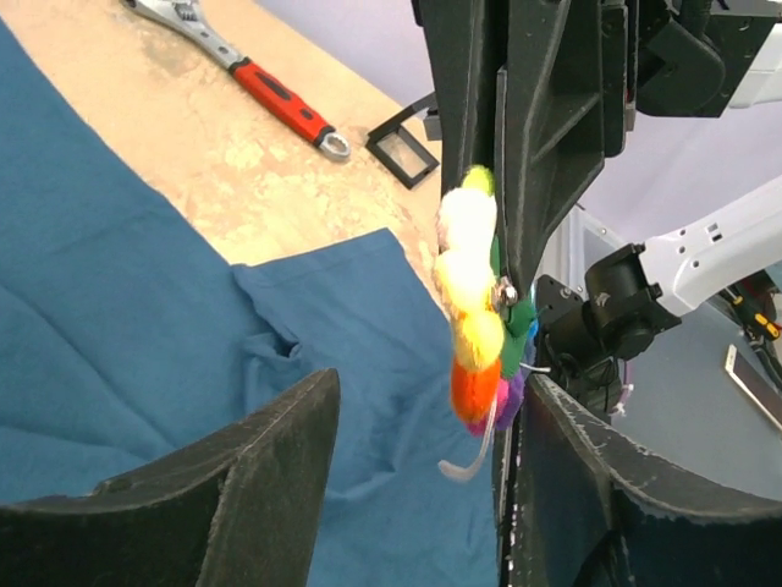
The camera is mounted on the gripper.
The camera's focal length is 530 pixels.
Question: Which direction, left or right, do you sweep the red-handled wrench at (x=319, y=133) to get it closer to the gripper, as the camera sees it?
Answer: Right

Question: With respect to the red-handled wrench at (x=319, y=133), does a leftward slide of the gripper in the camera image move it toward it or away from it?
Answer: Toward it

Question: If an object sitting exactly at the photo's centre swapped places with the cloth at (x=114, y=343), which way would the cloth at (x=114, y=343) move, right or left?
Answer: Right

